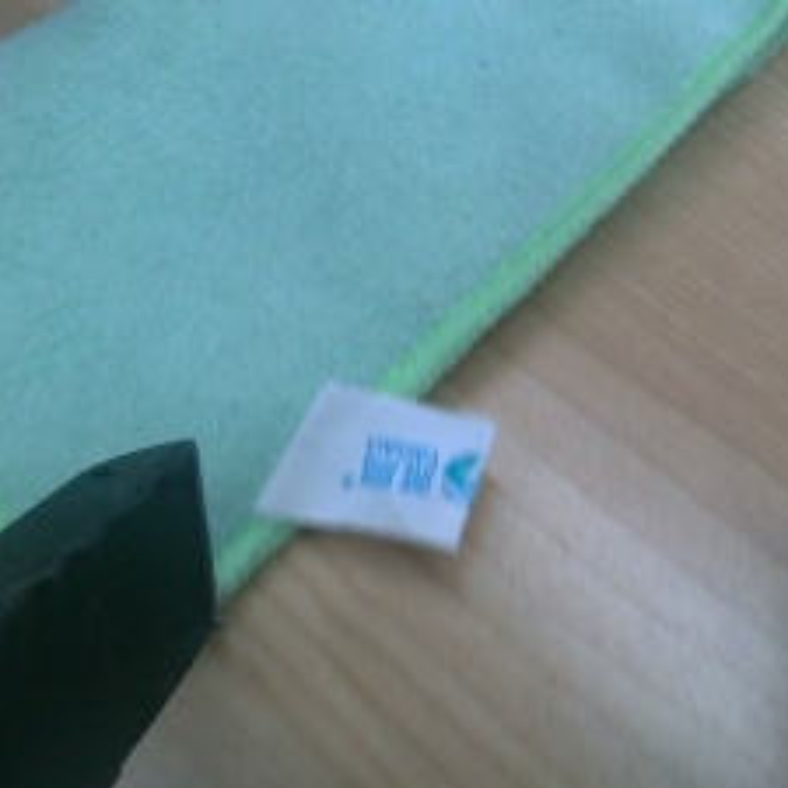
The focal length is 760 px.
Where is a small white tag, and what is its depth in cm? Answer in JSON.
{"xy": [376, 474], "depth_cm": 11.4}
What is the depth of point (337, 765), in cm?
10.6
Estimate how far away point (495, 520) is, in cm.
12.1
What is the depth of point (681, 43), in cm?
15.5
